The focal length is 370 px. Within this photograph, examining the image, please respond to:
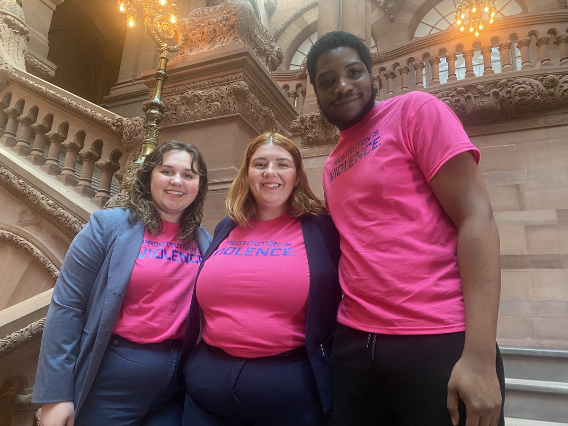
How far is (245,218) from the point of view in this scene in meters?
1.75

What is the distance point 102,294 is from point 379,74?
6619 millimetres

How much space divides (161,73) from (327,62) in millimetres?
2751

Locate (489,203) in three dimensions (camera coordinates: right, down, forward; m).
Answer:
(0.62, -0.03, 1.11)

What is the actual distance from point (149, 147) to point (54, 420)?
2560 mm

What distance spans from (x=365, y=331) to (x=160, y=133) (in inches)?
138

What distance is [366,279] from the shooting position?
122cm

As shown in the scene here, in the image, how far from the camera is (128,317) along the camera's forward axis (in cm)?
165

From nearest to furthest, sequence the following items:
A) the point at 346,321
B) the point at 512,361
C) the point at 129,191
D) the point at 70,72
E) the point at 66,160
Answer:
the point at 346,321 → the point at 129,191 → the point at 512,361 → the point at 66,160 → the point at 70,72

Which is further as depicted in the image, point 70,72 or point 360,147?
point 70,72

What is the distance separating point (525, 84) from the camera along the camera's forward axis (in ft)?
17.5

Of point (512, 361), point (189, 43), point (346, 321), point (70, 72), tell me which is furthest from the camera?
point (70, 72)

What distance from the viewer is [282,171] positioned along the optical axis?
173cm

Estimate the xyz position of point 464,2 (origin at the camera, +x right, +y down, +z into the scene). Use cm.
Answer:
(385, -448, 785)

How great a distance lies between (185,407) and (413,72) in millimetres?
6844

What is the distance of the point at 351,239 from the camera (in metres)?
1.33

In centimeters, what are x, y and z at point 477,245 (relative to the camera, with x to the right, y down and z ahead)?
(54, 9, 103)

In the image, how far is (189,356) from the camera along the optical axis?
1611mm

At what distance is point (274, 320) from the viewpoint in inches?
55.8

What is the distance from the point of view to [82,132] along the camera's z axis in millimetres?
4684

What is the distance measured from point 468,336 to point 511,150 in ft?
17.7

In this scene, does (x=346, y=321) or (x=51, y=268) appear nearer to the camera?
(x=346, y=321)

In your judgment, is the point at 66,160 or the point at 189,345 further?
the point at 66,160
